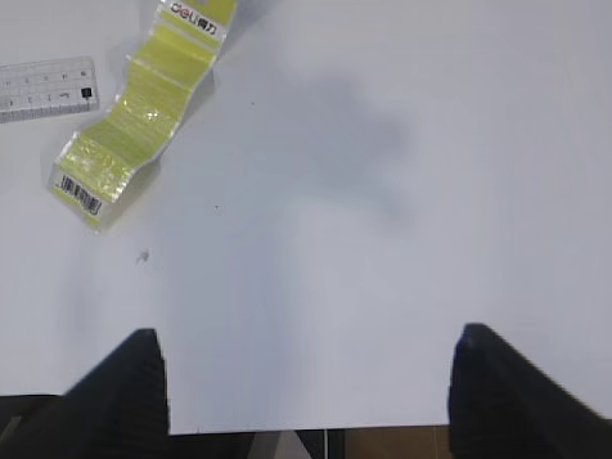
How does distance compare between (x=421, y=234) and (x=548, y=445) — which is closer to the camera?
(x=548, y=445)

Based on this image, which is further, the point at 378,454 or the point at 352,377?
the point at 378,454

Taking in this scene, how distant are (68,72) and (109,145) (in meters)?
0.052

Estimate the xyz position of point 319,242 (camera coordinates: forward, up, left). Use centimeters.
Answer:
(34.4, -0.7, -0.7)

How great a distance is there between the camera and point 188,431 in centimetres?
35.1

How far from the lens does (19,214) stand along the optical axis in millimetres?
353

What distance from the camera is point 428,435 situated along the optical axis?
1131 mm

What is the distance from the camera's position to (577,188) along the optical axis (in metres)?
0.335

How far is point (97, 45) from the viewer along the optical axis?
348 millimetres

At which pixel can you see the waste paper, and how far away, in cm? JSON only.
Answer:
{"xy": [147, 102], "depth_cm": 34.1}

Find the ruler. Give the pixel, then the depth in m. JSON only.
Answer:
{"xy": [0, 88], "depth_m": 0.349}

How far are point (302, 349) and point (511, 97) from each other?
0.577 feet

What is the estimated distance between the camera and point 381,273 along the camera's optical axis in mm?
343

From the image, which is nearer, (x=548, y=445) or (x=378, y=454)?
(x=548, y=445)

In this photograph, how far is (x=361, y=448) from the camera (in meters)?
1.138

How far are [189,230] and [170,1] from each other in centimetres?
12.1

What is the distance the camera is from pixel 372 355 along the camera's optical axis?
13.57 inches

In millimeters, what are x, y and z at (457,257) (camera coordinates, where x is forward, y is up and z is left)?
(340, -15, -81)

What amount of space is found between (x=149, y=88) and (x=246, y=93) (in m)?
0.051
